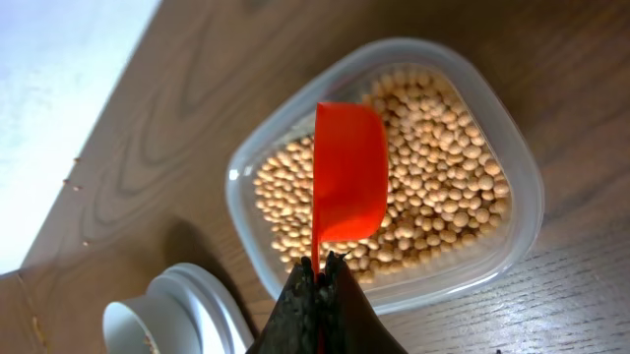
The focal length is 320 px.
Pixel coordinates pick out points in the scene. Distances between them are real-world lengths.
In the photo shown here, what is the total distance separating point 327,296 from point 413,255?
105mm

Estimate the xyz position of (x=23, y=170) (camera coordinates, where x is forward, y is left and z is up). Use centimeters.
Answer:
(47.0, 42.9, 0.7)

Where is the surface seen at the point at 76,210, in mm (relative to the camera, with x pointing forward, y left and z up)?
(557, 415, -62)

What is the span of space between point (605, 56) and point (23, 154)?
612mm

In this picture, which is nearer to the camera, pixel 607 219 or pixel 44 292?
pixel 607 219

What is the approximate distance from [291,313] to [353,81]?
118 mm

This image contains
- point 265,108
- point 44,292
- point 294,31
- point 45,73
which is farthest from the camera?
point 44,292

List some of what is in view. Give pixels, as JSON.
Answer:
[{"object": "red scoop", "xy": [350, 172]}]

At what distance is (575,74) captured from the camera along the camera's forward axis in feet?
0.52

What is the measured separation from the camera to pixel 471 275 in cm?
13.8

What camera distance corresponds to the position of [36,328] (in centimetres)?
84.5

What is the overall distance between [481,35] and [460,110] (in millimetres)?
68

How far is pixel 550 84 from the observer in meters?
0.16

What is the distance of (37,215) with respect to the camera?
62.7 cm

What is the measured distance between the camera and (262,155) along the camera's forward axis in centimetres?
19.7

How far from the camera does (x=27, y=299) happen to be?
0.85 metres

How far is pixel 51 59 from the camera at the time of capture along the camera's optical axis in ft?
1.07

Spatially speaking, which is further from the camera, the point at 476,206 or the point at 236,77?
the point at 236,77
